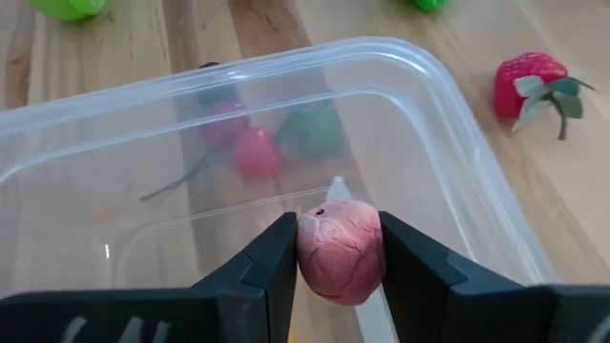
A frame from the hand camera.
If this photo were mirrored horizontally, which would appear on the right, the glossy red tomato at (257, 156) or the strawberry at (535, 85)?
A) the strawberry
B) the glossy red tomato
B) the glossy red tomato
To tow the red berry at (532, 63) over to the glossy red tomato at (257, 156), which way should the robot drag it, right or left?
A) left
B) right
A) left
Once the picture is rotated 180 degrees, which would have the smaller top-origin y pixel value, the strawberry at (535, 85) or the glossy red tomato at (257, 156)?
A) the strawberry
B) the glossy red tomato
B) the glossy red tomato
